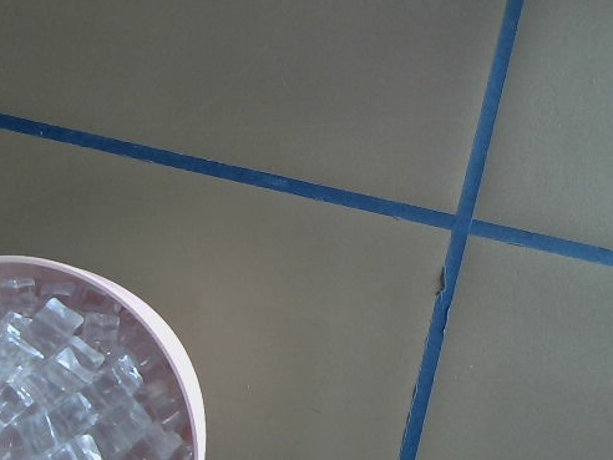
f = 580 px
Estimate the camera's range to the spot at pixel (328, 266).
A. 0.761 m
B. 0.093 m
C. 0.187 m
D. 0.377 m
D
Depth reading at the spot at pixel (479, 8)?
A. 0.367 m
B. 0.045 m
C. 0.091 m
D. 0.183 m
A
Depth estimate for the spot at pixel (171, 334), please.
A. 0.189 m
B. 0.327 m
B
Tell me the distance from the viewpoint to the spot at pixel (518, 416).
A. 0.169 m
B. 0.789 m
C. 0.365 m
C
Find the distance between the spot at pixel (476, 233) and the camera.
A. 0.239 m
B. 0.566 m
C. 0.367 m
C
